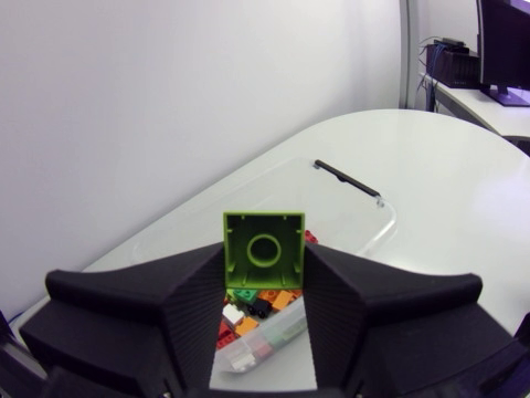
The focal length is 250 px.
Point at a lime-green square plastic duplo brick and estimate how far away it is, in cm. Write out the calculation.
Pixel: (264, 253)
Opposite edges: (263, 212), (263, 289)
Apparent span = 289 - 212 = 77 px
Actual span ≈ 3.4 cm
Distance from the camera = focal length * actual span / apparent span = 250 * 3.4 / 77 = 11.0 cm
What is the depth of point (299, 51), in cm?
69.3
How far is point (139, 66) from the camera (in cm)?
43.2
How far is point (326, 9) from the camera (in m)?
0.69
